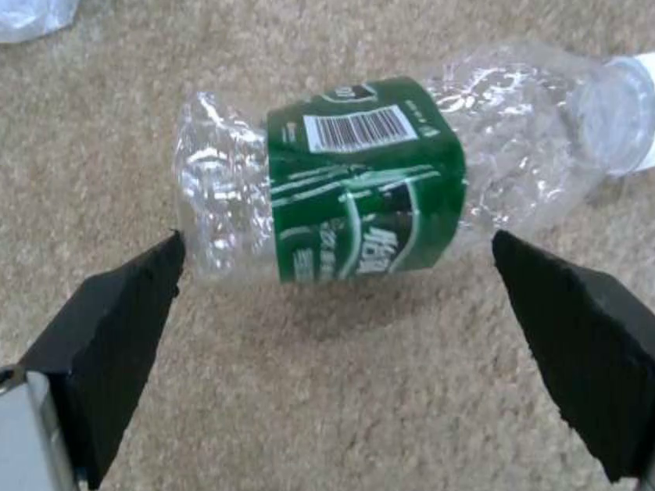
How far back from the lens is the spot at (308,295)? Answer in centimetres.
The spot at (308,295) sits about 17.8 cm away.
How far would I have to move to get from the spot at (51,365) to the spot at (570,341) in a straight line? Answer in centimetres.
Around 11.4 cm, point to point.
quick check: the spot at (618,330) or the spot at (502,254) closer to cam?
Should be the spot at (618,330).
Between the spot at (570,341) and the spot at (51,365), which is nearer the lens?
Going with the spot at (51,365).
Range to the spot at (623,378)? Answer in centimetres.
It's 7.9 cm away.
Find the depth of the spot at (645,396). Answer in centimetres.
Its depth is about 7.5 cm.
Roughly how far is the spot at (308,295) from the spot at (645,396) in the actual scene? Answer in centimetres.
Estimated: 12.5 cm.
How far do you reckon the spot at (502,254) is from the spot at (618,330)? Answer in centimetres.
approx 4.6 cm
